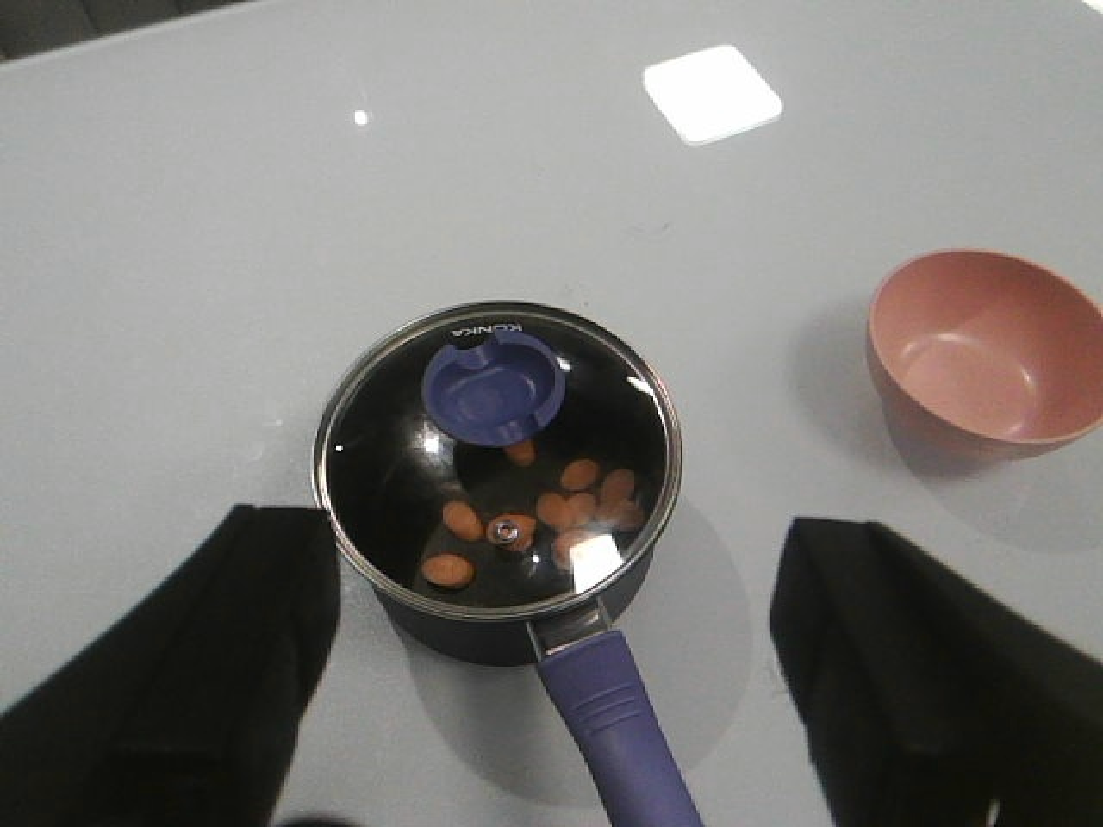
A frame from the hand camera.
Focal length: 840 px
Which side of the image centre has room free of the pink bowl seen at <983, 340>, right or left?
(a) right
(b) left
b
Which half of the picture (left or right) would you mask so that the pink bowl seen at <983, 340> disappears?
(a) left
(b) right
b
